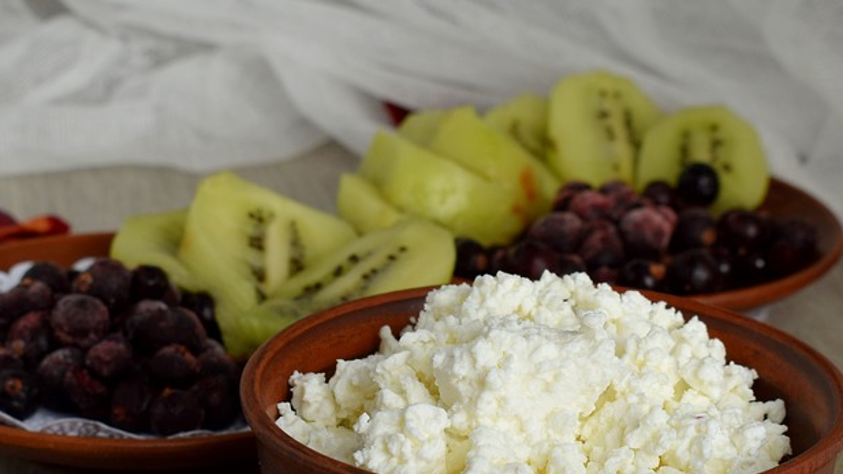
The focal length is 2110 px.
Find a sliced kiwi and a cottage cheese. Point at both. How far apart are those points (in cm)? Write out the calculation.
Sliced kiwi: at (351, 277), depth ≈ 53.3 cm
Cottage cheese: at (544, 396), depth ≈ 40.6 cm
Difference in the image plane ≈ 4.9 cm
Depth difference = 53.3 - 40.6 = 12.7 cm
Distance = √(difference in the image plane² + depth difference²) = √(4.9² + 12.7²) = 13.6 cm
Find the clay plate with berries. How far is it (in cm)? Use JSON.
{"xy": [6, 433], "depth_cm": 48.2}
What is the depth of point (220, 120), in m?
0.781
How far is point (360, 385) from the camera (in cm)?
43.0
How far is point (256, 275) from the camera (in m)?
0.566
